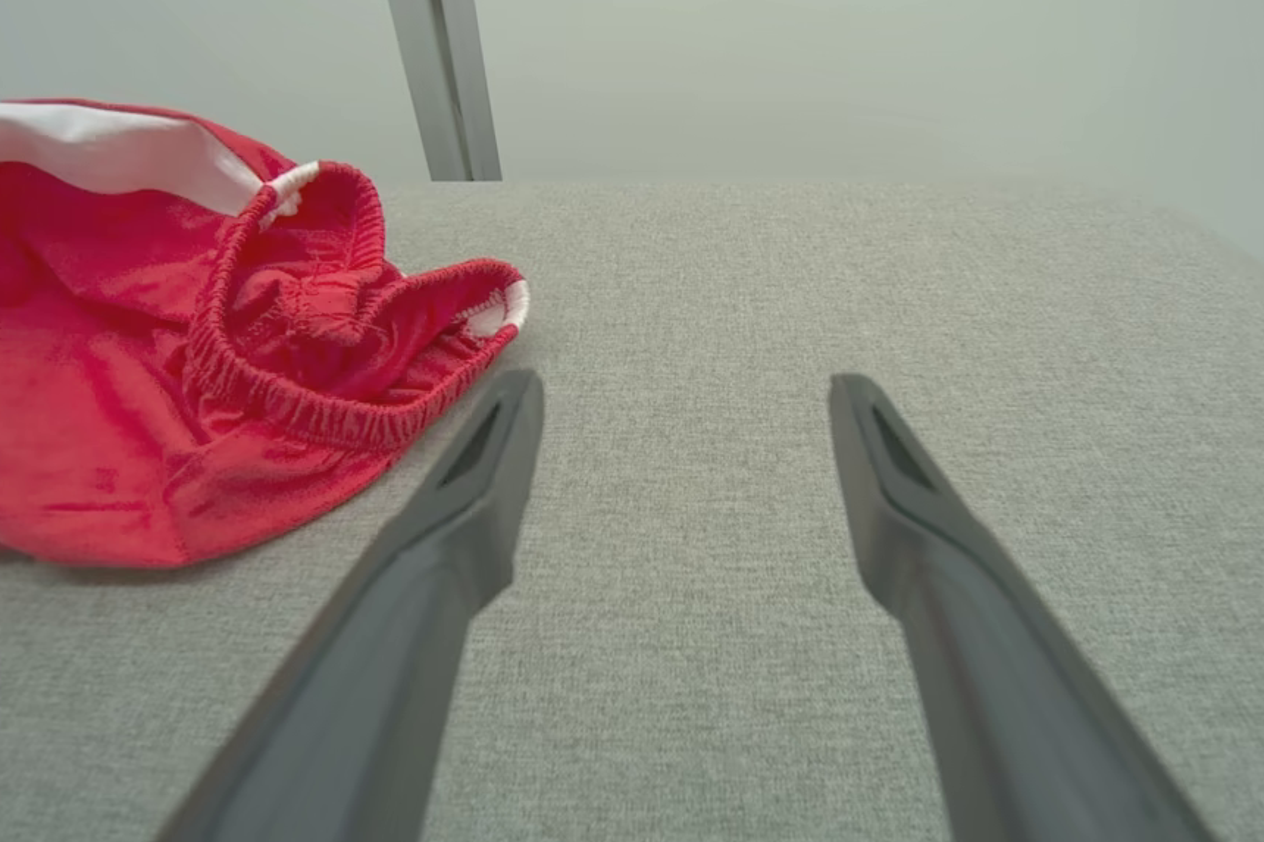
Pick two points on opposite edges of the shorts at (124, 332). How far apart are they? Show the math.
Physical size: about 13.9 cm
Opposite edges: (124, 106), (124, 567)
Size in pixels = 567 - 106 = 461 px
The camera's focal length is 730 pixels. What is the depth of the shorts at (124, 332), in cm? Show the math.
Depth = focal length * physical size / size in pixels = 730 * 13.9 / 461 = 22.0 cm
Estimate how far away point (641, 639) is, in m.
0.195
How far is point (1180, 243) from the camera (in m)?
0.384
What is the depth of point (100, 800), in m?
0.167
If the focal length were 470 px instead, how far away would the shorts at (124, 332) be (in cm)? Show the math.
Depth = focal length * physical size / size in pixels = 470 * 13.9 / 461 = 14.2 cm
